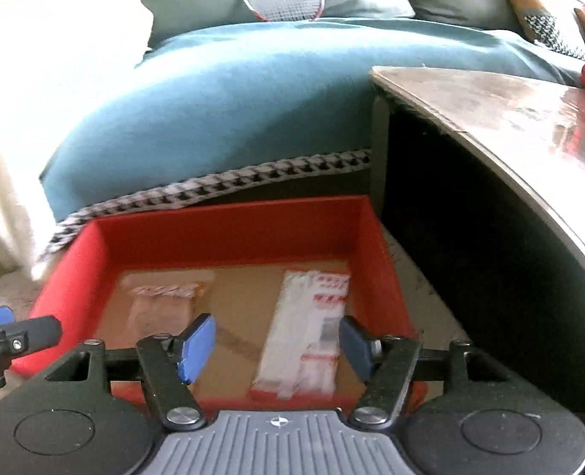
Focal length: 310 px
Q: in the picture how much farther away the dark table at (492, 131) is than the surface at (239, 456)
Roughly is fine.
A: 5 inches.
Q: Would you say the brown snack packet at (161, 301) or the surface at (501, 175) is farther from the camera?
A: The brown snack packet at (161, 301).
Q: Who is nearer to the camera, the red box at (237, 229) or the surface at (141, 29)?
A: The red box at (237, 229).
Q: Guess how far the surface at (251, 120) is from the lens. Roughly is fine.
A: 11 inches.
